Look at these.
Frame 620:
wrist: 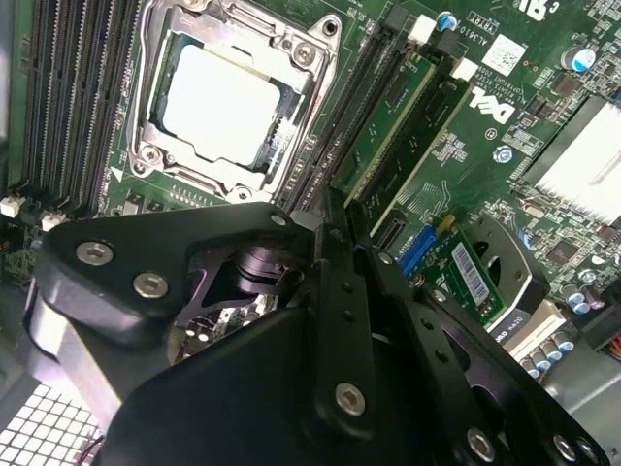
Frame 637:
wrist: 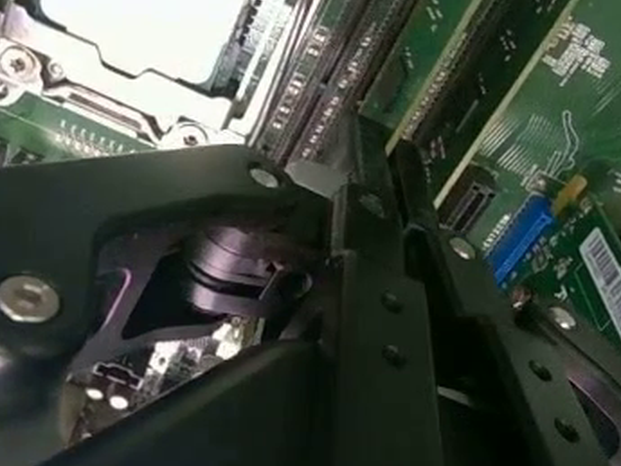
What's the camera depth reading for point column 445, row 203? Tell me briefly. Looks like 0.189 metres.
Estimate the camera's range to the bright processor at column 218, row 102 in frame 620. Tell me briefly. Estimated at 0.161 metres.
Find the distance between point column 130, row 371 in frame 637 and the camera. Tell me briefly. Roughly 0.234 metres.
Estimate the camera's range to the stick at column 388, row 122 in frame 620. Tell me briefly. Estimated at 0.154 metres.
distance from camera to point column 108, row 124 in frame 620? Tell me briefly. Looks like 0.173 metres.
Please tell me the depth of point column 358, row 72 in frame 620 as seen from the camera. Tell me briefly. Estimated at 0.156 metres.
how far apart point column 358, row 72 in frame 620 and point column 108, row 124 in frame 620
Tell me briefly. ~0.114 metres
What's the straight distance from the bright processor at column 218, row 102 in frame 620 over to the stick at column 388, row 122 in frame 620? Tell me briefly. Just about 0.071 metres.
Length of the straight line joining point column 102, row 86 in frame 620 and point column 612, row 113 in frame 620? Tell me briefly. approx 0.212 metres
